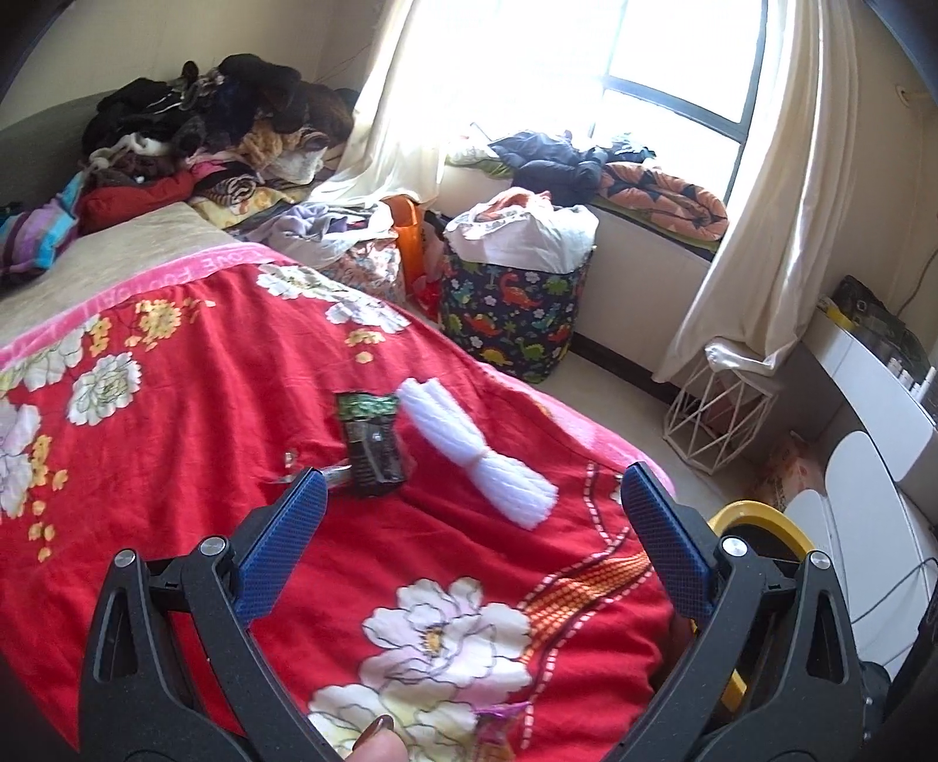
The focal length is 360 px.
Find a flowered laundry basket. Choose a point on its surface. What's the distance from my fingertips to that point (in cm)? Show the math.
Where the fingertips would meet: pixel (468, 467), depth ≈ 13.1 cm
Flowered laundry basket: pixel (513, 318), depth ≈ 118.4 cm
Forward = object depth - fingertip depth = 118.4 - 13.1 = 105.3 cm
Right of the fingertips ≈ 14.8 cm
Down from the fingertips ≈ -21.7 cm
Straight-line distance = sqrt(forward^2 + right^2 + down^2) = sqrt(105.3^2 + 14.8^2 + (-21.7)^2) = 108.5 cm
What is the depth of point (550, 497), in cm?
27.0
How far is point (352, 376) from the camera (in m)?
0.344
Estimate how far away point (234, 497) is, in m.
0.195
